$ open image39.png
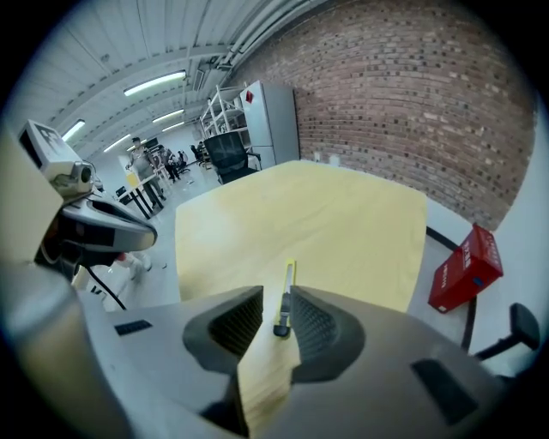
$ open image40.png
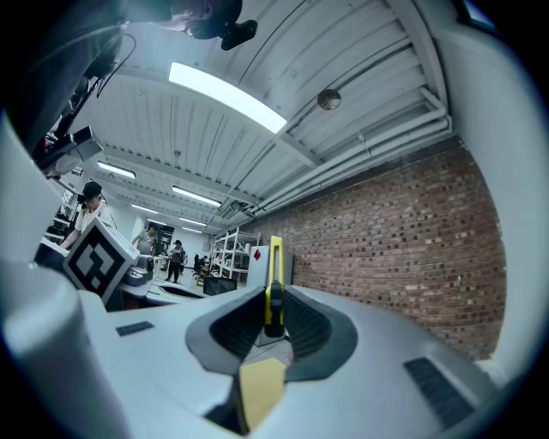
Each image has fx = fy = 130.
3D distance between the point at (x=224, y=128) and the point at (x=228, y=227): 350.2 centimeters
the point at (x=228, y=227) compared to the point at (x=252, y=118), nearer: the point at (x=252, y=118)
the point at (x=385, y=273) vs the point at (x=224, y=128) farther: the point at (x=224, y=128)
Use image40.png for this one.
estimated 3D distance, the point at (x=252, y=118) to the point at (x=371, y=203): 157.2 centimeters
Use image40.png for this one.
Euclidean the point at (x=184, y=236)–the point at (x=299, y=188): 503.1 centimeters
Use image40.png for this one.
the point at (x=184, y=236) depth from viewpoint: 463.0 centimeters
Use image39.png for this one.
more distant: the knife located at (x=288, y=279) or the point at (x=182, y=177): the point at (x=182, y=177)
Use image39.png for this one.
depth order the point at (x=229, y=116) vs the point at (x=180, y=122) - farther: the point at (x=180, y=122)
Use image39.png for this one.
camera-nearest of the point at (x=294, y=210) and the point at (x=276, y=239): the point at (x=276, y=239)
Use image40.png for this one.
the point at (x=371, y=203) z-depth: 132.5 centimeters
